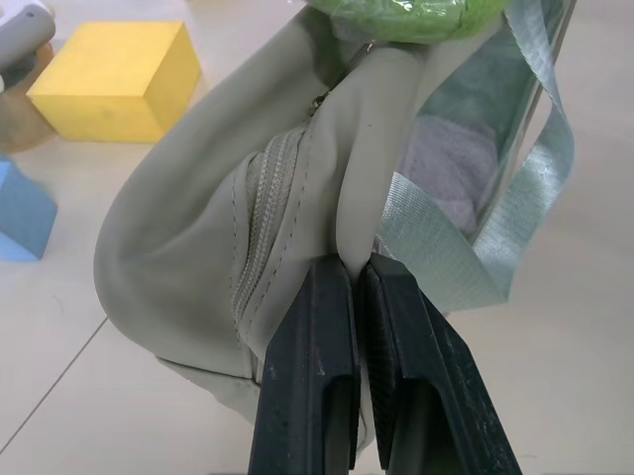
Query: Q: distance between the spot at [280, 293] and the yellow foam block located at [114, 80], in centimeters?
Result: 27.1 cm.
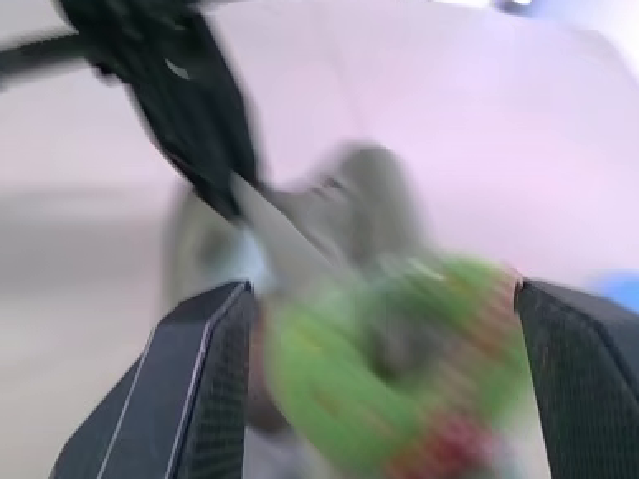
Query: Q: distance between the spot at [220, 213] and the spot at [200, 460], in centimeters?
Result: 18.0 cm.
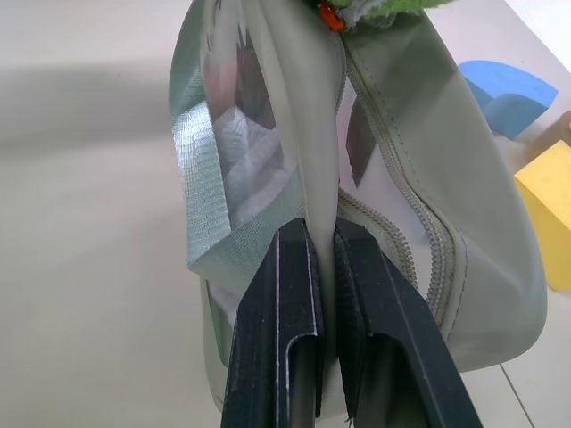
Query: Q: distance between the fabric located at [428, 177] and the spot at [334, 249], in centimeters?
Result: 4.6 cm.
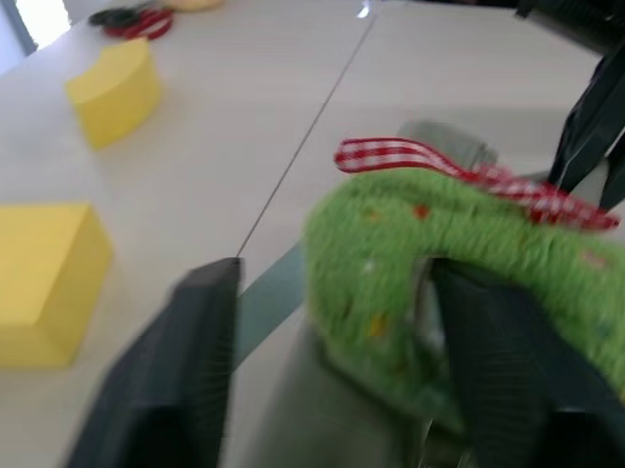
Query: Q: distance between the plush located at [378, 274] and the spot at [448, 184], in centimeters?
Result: 2.4 cm.
